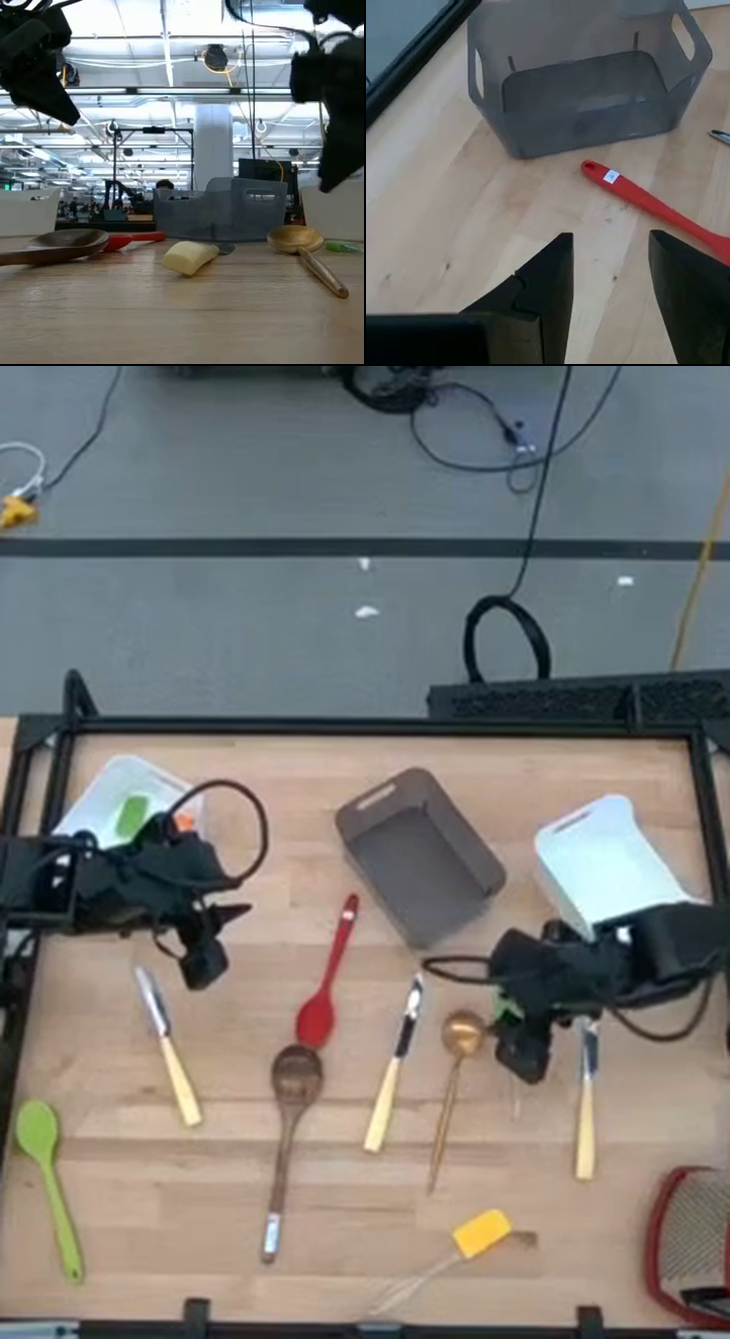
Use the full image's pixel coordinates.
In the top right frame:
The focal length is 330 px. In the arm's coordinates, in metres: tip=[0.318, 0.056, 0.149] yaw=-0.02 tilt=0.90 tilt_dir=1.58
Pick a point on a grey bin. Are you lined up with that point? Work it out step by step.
Grey bin: at (585, 91)
Spot straight below the gripper: (599, 320)
Error right in the picture ≈ -0.008 m
Error up in the picture ≈ 0.229 m
Picture right, in the arm's axes = (cos(yaw), sin(yaw)) = (cos(-0.02), sin(-0.02)) = (1.000, -0.020)
Picture up, in the arm's axes = (-sin(yaw), cos(yaw)) = (0.020, 1.000)
Move = error right × picture right + error up × picture up = -0.008 × (1.000, -0.020) + 0.229 × (0.020, 1.000) = (-0.003, 0.229) m
Target = tip + move = (0.318, 0.056) + (-0.003, 0.229) = (0.315, 0.285) m
Length of the move = √((-0.003)² + 0.229²) = 0.229 m
Lined up (within 0.02 m)? 0.229 ≥ 0.02, so no
